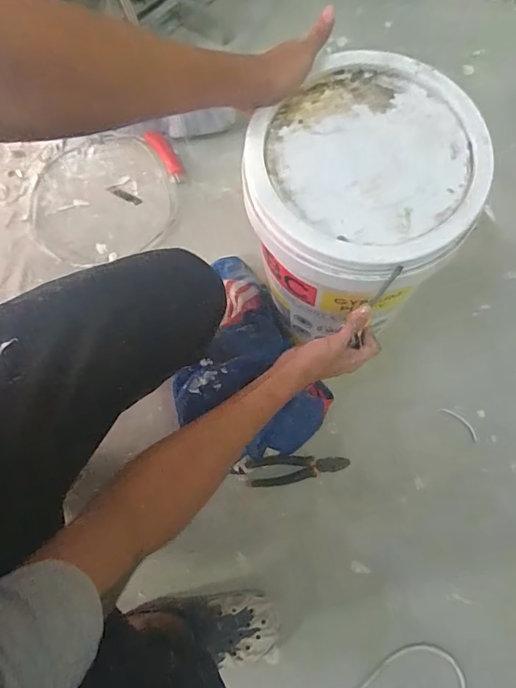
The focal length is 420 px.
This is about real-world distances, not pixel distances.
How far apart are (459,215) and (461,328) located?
1.306 ft

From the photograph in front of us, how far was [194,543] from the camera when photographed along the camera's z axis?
710mm

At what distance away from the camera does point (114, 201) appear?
992mm

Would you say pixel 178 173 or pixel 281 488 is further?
pixel 178 173

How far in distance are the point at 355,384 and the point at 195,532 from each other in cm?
41.2

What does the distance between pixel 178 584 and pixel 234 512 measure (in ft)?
0.52

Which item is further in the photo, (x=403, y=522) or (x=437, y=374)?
(x=437, y=374)

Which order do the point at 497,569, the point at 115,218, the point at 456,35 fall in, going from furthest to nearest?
the point at 456,35 > the point at 115,218 > the point at 497,569

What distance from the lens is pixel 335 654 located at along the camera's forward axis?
0.64m

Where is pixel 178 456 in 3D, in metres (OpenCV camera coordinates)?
(-0.091, 0.134, 0.470)

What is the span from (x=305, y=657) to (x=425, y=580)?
0.835 ft

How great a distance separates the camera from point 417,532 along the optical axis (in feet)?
2.36

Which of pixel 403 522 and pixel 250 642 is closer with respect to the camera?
pixel 250 642

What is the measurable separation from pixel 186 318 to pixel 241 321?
0.593 feet

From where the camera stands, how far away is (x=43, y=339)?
1.668 ft

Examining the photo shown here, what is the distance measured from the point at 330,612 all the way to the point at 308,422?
1.140 ft

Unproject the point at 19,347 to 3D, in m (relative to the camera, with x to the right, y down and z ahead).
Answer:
(-0.270, 0.012, 0.500)

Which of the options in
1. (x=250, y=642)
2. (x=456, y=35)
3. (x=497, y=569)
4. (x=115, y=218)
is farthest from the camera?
(x=456, y=35)

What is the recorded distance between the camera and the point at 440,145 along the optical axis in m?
0.55

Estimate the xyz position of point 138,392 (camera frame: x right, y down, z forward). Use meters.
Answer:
(-0.170, 0.078, 0.604)

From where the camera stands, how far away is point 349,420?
2.597ft

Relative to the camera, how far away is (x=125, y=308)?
1.756 feet

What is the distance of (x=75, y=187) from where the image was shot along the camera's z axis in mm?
1009
